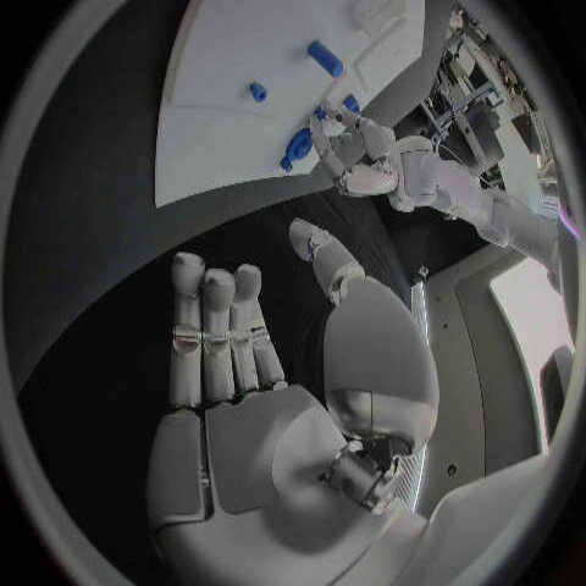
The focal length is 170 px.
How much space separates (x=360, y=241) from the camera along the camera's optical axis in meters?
1.802

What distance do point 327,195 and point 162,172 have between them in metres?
1.596

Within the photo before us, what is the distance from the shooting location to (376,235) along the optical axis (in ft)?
7.091

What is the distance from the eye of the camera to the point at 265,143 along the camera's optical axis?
21.4cm

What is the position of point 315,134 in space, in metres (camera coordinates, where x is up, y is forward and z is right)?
(0.202, 0.214, 0.042)

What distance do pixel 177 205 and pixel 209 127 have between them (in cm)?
11.0

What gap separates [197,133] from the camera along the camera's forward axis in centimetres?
12.2

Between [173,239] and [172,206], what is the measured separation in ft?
0.239

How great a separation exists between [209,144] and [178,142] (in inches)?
1.62

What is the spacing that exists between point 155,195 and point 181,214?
7.5cm

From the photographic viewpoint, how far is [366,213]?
2040mm

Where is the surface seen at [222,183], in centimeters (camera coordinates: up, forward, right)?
(14.0, 22.8, -10.6)

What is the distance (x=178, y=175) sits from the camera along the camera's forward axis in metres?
0.148

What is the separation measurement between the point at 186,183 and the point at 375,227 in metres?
2.521

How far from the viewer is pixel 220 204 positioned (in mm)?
278

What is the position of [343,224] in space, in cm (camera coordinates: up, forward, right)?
(57.6, 159.9, 57.0)

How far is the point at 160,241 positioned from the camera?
21.6 centimetres

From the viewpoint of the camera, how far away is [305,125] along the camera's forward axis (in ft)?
0.754
